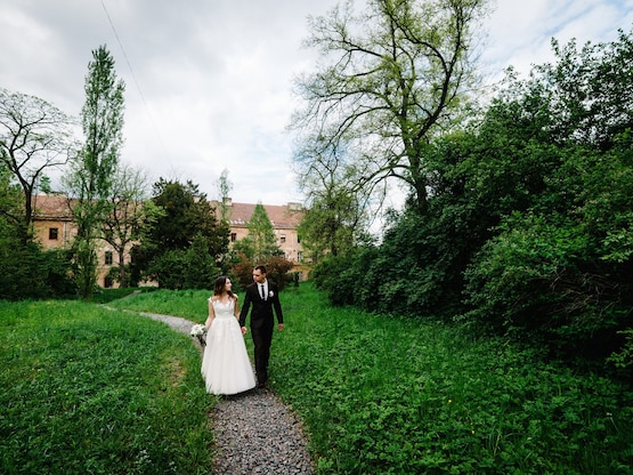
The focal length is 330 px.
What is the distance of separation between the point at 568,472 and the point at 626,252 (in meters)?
2.51

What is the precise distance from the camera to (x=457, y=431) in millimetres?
3523

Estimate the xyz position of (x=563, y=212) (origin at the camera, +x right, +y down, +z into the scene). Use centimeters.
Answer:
(491, -49, 656)

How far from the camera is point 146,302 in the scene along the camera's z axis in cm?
1928

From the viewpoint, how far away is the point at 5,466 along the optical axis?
9.59 feet

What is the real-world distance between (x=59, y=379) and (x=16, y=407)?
43.2 inches

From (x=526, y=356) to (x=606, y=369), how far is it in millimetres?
1064

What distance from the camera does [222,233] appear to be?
37.1 metres

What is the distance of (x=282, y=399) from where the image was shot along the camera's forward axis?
530cm

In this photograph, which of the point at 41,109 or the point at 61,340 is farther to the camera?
the point at 41,109

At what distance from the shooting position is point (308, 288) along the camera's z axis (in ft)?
90.9

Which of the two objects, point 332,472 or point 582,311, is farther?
point 582,311

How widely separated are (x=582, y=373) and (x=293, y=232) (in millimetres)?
54573

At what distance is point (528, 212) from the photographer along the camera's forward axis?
6.43m

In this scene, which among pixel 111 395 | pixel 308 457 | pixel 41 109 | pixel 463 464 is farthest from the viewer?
pixel 41 109

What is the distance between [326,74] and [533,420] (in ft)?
44.7

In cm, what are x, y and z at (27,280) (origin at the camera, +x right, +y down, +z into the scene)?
(-1633, 242, 1823)

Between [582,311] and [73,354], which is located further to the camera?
[73,354]

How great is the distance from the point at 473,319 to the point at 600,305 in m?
2.94

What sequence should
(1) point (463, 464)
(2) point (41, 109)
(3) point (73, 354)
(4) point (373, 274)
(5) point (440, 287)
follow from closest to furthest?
(1) point (463, 464)
(3) point (73, 354)
(5) point (440, 287)
(4) point (373, 274)
(2) point (41, 109)

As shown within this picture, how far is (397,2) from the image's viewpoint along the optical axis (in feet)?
39.5

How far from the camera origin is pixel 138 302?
19844 millimetres

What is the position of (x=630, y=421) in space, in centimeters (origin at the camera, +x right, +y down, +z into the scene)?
(313, 184, 332)
